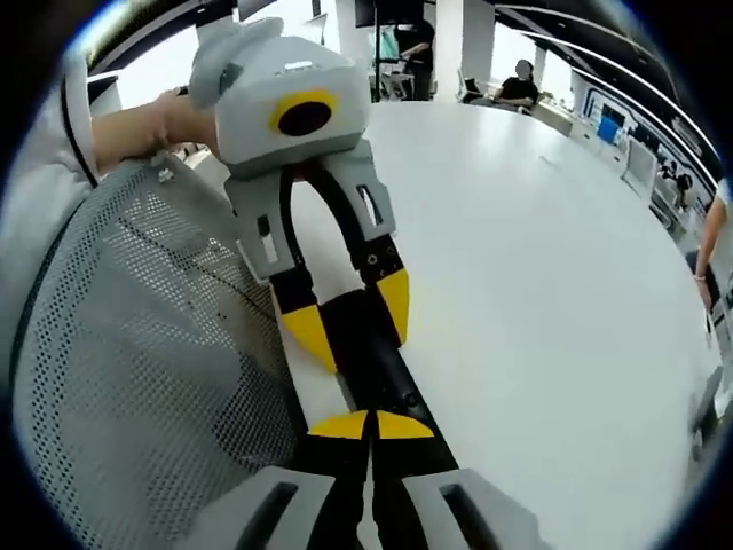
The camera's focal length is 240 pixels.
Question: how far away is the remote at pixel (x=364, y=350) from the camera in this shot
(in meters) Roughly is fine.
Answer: Roughly 0.15 m from the viewpoint.

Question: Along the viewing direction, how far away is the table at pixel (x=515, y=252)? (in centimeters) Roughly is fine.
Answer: It's roughly 21 cm from the lens.

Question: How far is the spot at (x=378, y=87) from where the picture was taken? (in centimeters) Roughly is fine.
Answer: The spot at (x=378, y=87) sits about 138 cm away.

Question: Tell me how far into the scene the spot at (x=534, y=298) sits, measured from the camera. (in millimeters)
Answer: I'd estimate 179 mm.

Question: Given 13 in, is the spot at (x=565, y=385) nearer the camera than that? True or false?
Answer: True.

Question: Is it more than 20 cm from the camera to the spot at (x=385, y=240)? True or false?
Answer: False.

